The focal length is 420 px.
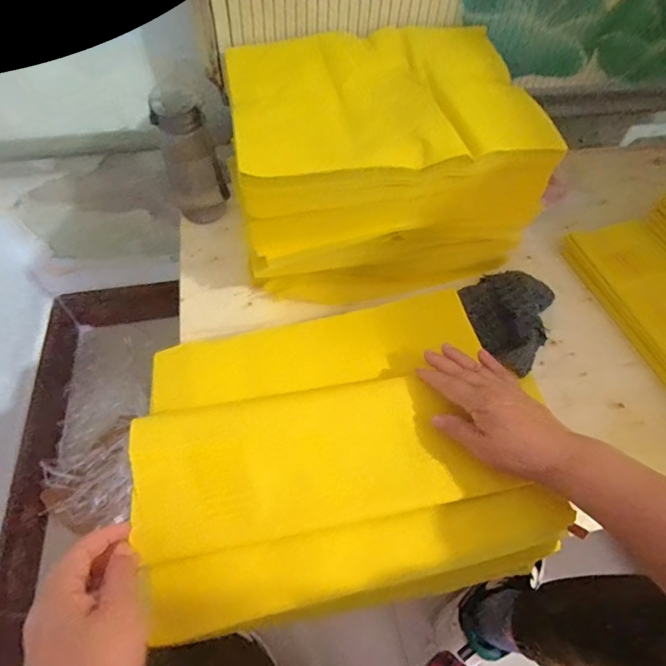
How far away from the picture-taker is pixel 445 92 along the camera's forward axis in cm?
50.4

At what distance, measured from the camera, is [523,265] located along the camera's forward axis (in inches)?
24.72

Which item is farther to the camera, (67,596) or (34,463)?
(34,463)

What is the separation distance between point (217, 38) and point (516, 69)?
483mm

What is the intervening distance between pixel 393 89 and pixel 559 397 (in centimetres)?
42.0

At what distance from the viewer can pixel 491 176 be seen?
463mm

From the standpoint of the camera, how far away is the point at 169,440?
0.39m

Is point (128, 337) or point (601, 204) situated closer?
point (601, 204)

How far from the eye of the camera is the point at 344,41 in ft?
1.85

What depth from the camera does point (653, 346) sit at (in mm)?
537

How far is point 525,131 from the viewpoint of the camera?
1.518ft

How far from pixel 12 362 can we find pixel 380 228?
71.4cm

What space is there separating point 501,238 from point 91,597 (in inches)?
22.03

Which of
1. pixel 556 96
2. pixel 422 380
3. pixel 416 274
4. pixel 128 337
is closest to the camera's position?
pixel 422 380

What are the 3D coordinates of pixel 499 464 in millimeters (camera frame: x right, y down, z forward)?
(141, 111, 359)

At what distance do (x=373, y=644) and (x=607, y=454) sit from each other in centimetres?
54.9

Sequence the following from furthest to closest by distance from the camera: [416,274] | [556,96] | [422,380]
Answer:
[556,96] → [416,274] → [422,380]

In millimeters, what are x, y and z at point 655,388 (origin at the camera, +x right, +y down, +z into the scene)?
(388, 67, 510)

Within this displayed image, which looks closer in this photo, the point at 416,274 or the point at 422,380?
the point at 422,380

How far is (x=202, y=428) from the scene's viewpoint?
1.314 feet

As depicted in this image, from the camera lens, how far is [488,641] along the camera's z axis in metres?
0.62

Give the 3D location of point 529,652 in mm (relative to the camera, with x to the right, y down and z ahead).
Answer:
(271, 440, 585)

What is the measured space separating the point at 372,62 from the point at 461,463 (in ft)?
1.62
